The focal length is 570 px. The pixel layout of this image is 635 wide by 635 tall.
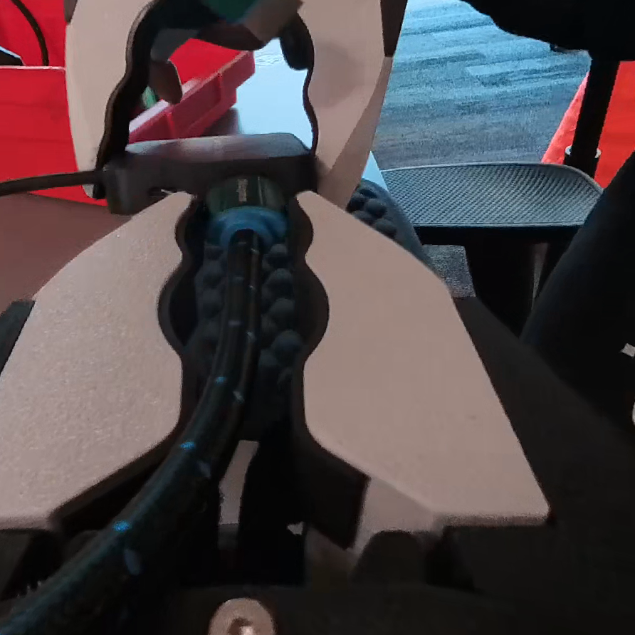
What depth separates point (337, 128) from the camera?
0.167 meters

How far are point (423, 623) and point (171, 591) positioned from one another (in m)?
0.024

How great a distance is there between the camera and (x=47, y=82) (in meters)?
0.302

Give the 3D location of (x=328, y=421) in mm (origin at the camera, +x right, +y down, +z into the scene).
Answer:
(0, 12, 76)

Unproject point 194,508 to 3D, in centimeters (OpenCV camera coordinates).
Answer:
(-1.5, 2.1, 6.8)

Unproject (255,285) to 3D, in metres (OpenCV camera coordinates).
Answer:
(-0.013, -0.007, 0.105)

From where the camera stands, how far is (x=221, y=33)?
20.7cm

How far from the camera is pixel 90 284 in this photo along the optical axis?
9.2cm

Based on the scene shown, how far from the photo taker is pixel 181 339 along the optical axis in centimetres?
9.8

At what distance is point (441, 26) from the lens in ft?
9.436

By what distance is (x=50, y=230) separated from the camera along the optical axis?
0.357 m

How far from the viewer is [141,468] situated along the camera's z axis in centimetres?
6.9

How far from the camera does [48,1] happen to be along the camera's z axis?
48.9 centimetres
